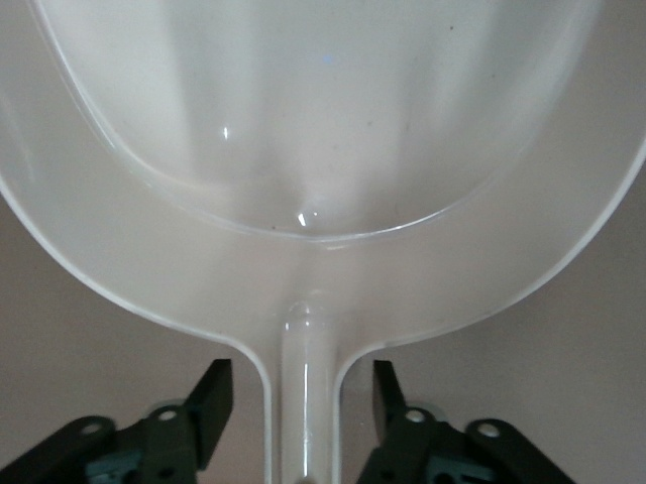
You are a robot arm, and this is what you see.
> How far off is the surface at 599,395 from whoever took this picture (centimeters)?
23.0 centimeters
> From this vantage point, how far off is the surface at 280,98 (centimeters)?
15.6 centimeters
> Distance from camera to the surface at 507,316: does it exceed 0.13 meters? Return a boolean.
true
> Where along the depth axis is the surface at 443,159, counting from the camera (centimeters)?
16.2 centimeters
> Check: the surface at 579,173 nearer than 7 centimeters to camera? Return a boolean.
false
